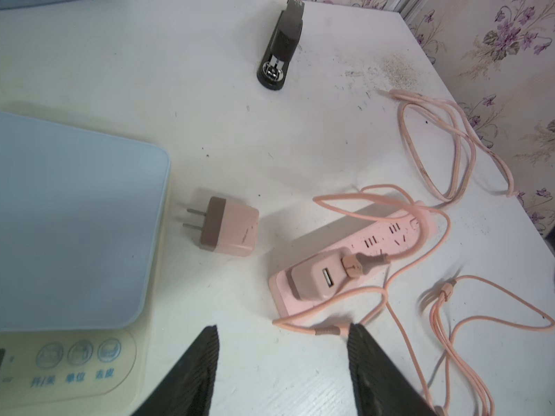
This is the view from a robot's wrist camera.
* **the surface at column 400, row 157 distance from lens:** 35.6 cm
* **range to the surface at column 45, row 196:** 15.6 cm
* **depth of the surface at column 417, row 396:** 6.0 cm
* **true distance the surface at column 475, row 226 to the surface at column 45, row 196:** 52.0 cm
